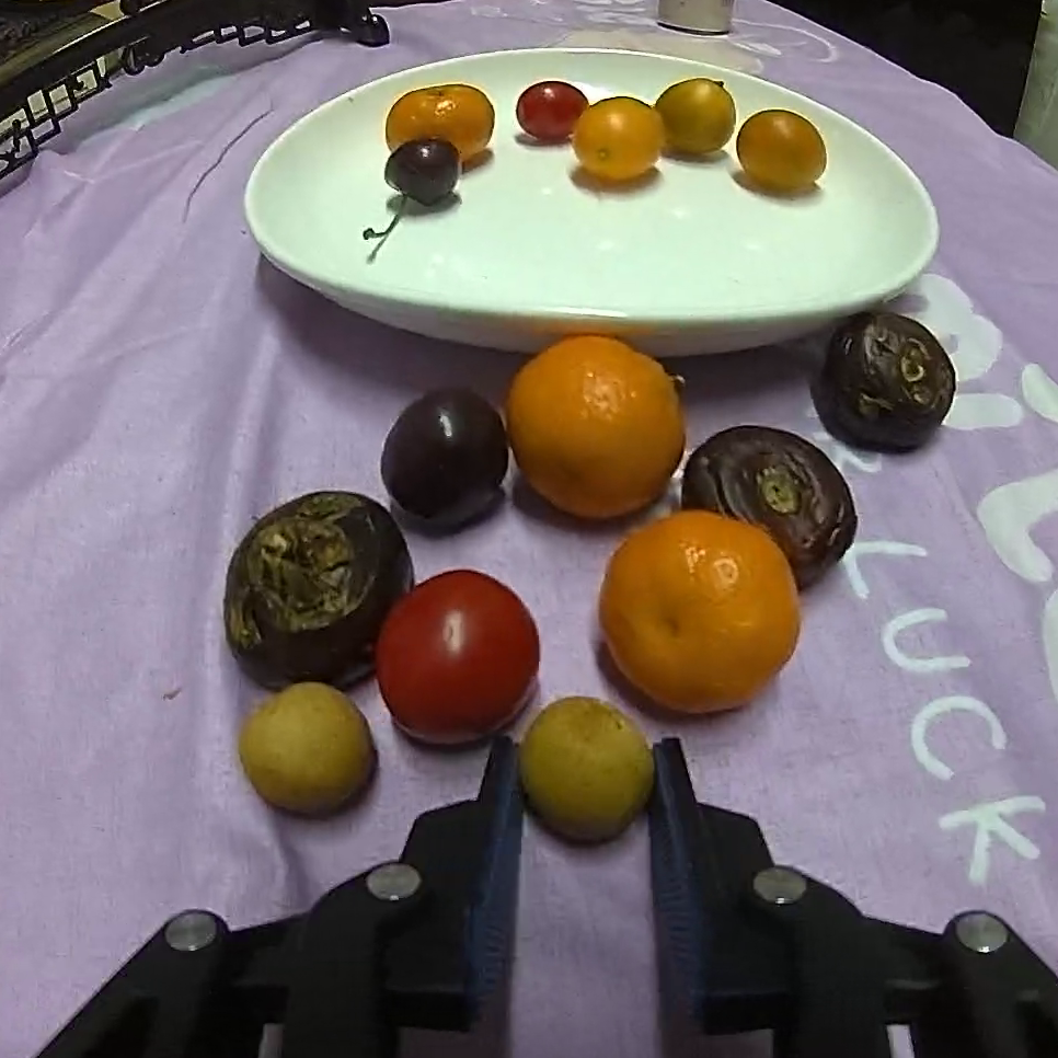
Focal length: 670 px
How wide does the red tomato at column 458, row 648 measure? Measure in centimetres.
The red tomato at column 458, row 648: about 2.9 centimeters.
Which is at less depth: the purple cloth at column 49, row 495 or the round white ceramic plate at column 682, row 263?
The purple cloth is the nearer one.
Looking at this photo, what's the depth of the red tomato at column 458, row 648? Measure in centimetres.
About 11.3 centimeters.
